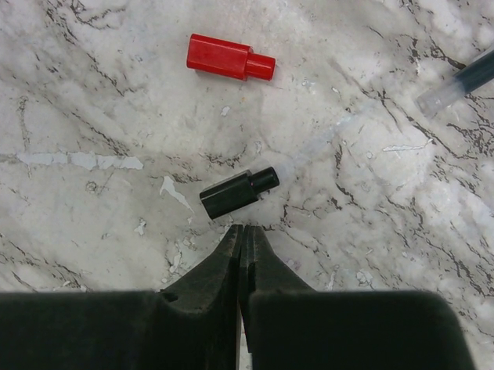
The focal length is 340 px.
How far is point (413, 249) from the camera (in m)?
0.153
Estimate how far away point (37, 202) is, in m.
0.167
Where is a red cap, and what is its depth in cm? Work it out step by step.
Location: (223, 58)
Endpoints: (188, 50), (274, 69)
Apparent size = sqrt((274 - 188)**2 + (69 - 50)**2) = 88 px
Physical size ~ 3.4 cm
Distance from the camera = focal length * physical size / apparent size = 340 * 3.4 / 88 = 13.1 cm
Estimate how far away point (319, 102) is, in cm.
14.2
